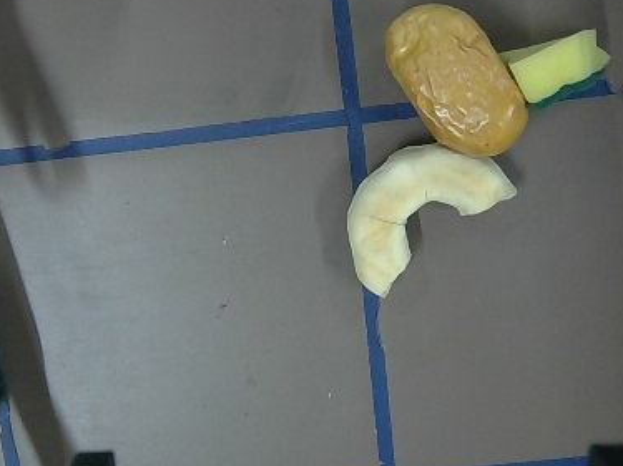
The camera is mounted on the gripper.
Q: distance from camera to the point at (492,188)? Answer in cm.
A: 44.1
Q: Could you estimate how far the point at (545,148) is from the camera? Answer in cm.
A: 46.4
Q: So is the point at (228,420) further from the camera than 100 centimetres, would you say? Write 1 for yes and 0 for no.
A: 0
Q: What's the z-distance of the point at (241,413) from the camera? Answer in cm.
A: 49.8
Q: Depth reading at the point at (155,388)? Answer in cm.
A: 49.4
